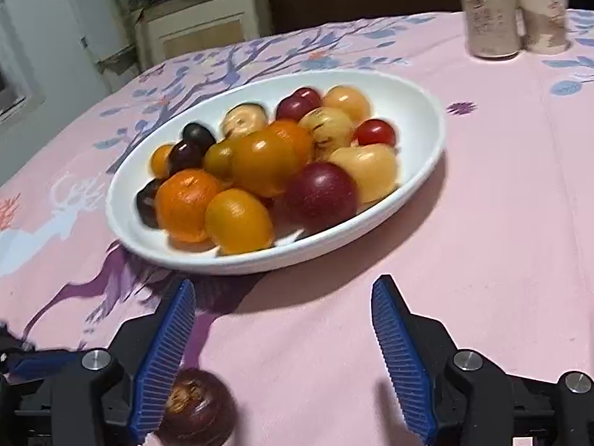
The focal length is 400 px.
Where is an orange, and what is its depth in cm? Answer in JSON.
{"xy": [237, 217], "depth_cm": 20.8}
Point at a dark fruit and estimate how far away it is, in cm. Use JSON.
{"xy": [322, 190], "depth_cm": 19.1}
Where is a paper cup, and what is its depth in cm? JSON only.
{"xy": [543, 5], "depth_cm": 33.0}
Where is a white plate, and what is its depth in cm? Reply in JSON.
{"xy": [404, 104], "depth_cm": 30.1}
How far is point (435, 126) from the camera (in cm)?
24.8
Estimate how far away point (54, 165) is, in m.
0.456
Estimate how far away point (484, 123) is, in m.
0.287
